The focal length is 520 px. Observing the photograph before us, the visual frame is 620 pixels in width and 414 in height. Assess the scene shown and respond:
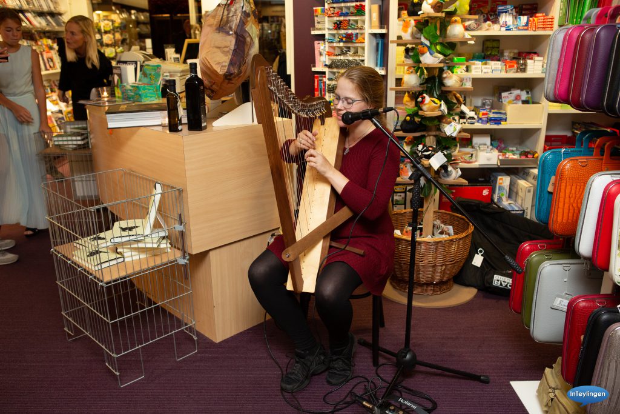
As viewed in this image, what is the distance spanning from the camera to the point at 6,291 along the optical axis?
2947mm

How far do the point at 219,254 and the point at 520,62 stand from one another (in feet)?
8.45

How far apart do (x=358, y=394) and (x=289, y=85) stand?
3.04m

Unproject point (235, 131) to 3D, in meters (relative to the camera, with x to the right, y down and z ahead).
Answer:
(-0.32, -0.32, 2.21)

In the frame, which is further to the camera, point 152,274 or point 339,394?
point 152,274

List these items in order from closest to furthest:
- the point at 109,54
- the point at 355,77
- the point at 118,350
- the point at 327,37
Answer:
the point at 355,77 → the point at 118,350 → the point at 327,37 → the point at 109,54

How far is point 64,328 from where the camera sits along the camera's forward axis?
8.39 feet

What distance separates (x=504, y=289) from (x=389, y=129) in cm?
125

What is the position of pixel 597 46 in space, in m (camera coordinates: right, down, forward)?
(0.88, -0.49, 1.59)

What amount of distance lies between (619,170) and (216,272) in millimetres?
1628

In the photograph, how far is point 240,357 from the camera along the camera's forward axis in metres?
2.31

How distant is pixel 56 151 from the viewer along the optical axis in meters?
3.18

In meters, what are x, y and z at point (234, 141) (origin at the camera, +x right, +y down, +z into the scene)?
(-0.33, -0.28, 2.22)

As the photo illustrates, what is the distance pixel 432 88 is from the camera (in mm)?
2725

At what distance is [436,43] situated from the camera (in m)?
2.60

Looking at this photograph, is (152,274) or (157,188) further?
(152,274)

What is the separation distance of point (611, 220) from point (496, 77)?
2408 millimetres

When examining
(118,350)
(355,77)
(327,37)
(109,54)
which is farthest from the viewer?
(109,54)

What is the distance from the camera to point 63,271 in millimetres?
2395

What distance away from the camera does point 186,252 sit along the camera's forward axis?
2.22m

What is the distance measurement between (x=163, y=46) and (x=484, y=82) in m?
4.37

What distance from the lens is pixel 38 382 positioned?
7.04 feet

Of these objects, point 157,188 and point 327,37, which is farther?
point 327,37
